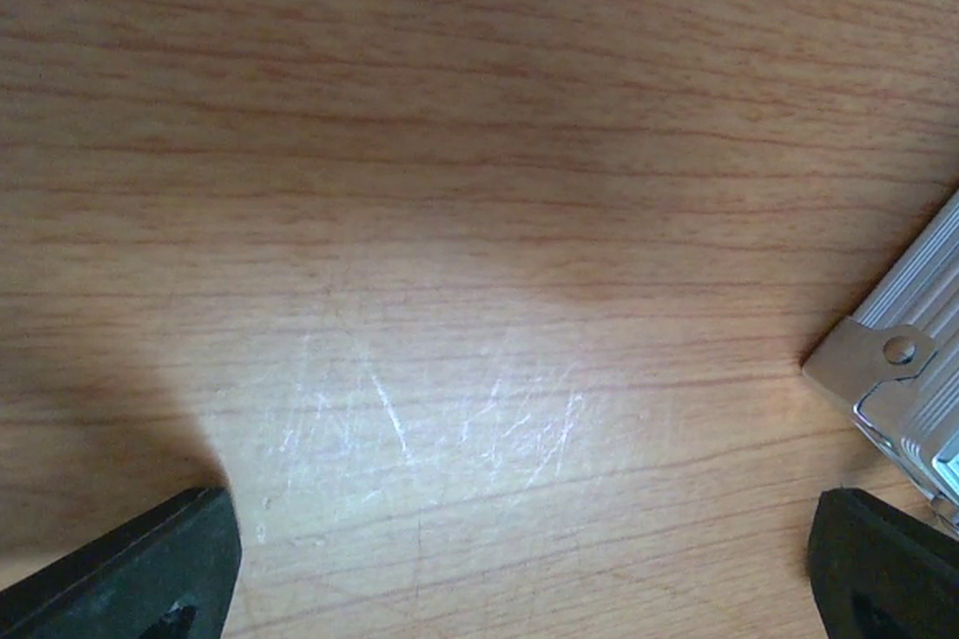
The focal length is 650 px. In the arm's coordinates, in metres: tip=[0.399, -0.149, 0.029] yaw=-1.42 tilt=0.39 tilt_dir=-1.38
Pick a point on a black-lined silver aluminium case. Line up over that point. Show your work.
Black-lined silver aluminium case: pixel (946, 341)
Spot straight below the gripper: (479, 450)
Gap right in the image ~ 0.081 m
Gap up in the image ~ 0.016 m
Image right, in the arm's axes = (cos(yaw), sin(yaw)) = (cos(-1.42), sin(-1.42)) = (0.150, -0.989)
Image up, in the arm's axes = (-sin(yaw), cos(yaw)) = (0.989, 0.150)
Move = gap right * image right + gap up * image up = 0.081 * (0.150, -0.989) + 0.016 * (0.989, 0.150) = (0.028, -0.078) m
Target = tip + move = (0.399, -0.149) + (0.028, -0.078) = (0.427, -0.227) m
Length of the move = sqrt(0.028**2 + (-0.078)**2) = 0.083 m
Lined up to begin with (within 0.02 m)? 0.083 >= 0.02, so no
